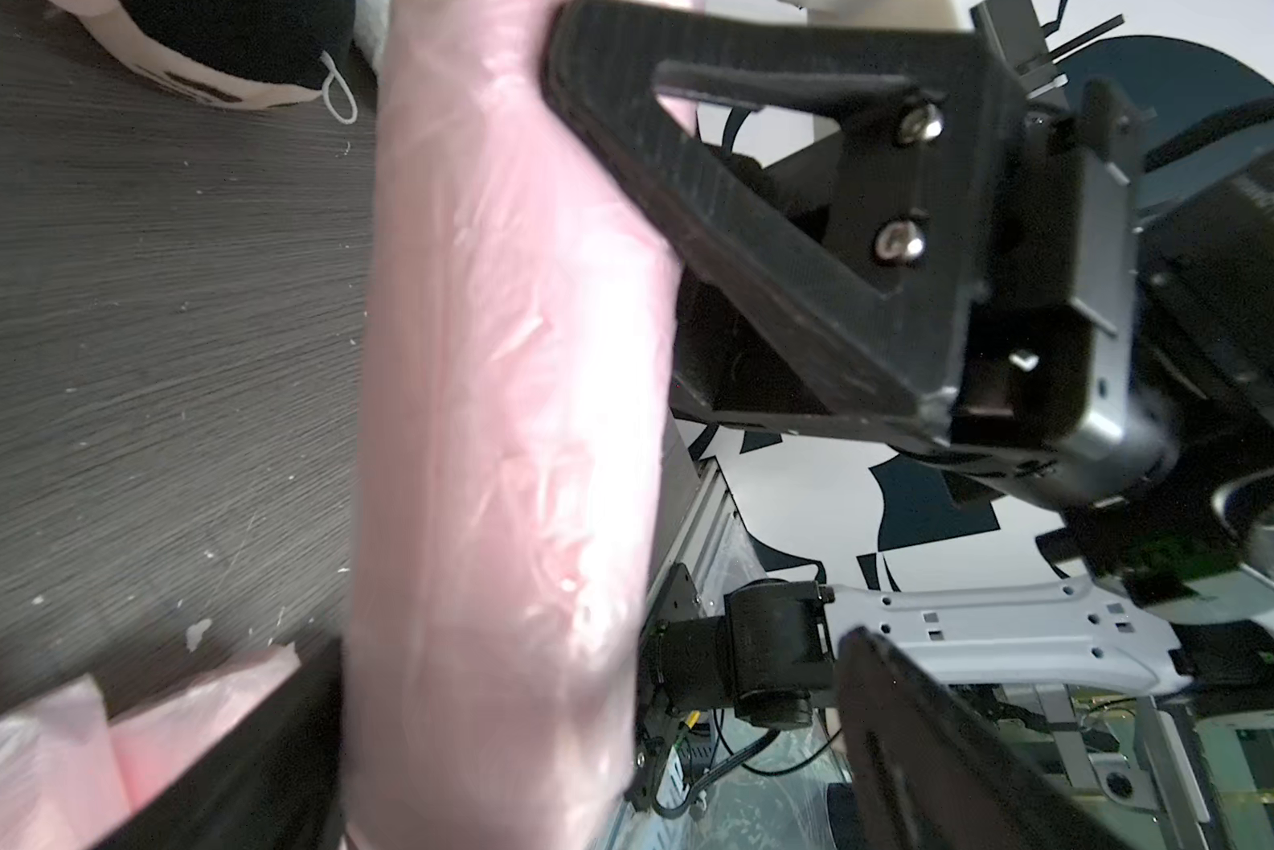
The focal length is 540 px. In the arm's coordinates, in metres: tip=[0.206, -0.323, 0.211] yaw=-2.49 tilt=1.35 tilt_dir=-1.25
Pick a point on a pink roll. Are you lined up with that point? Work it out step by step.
Pink roll: pixel (526, 275)
Spot straight below the gripper: (121, 756)
Error right in the image ≈ -0.051 m, ignoring height (the point only appears right of the landing spot because of the viewpoint)
Error up in the image ≈ 0.034 m
Image right, in the arm's axes = (cos(yaw), sin(yaw)) = (cos(-2.49), sin(-2.49)) = (-0.795, -0.606)
Image up, in the arm's axes = (-sin(yaw), cos(yaw)) = (0.606, -0.795)
Move = error right * image right + error up * image up = -0.051 * (-0.795, -0.606) + 0.034 * (0.606, -0.795) = (0.061, 0.004) m
Target = tip + move = (0.206, -0.323) + (0.061, 0.004) = (0.267, -0.319) m
Distance to move = sqrt(0.061^2 + 0.004^2) = 0.061 m
Lined up (within 0.02 m)? 0.061 >= 0.02, so no
